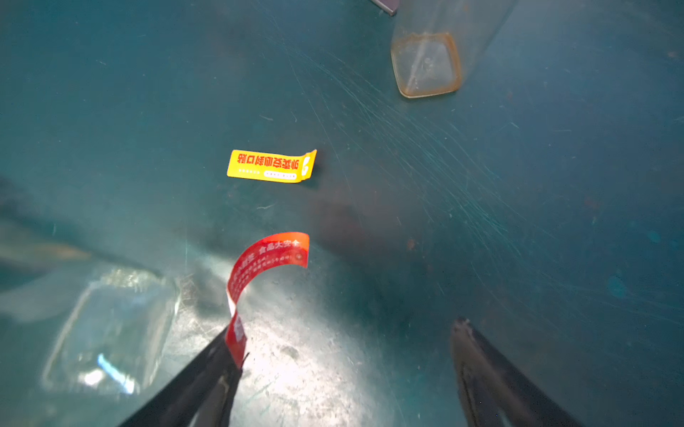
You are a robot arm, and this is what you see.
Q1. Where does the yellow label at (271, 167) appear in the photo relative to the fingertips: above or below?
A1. Above.

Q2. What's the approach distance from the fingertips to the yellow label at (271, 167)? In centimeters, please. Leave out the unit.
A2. 12

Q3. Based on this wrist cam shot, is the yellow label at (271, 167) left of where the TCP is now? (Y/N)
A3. Y.

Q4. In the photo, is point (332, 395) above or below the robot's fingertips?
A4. Below.

